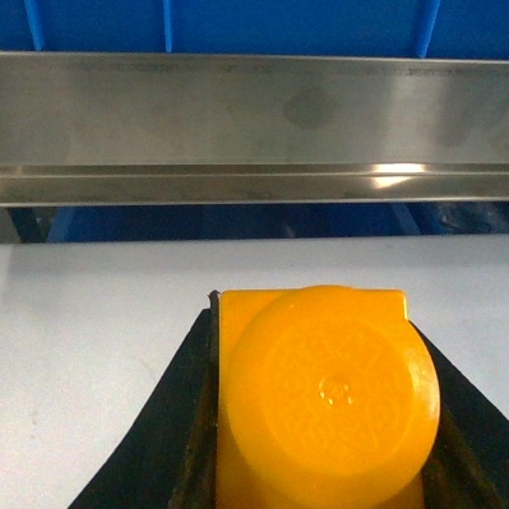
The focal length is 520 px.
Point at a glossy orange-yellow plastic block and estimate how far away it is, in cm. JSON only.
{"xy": [331, 390], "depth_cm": 6.6}
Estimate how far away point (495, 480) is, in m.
0.064
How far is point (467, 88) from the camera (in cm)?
29.6
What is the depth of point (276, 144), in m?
0.308
